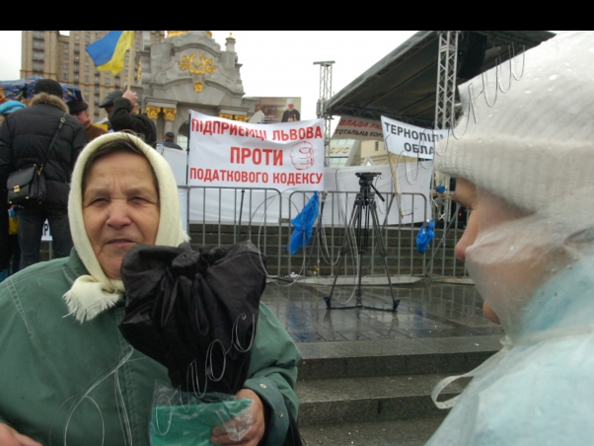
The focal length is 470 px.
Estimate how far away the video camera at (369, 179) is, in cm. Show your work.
Edge pixels: (355, 174), (380, 174)
Real span ≈ 27.9 cm
Apparent span = 380 - 355 = 25 px
Distance = focal length × real span / apparent span = 470 × 27.9 / 25 = 524.5 cm
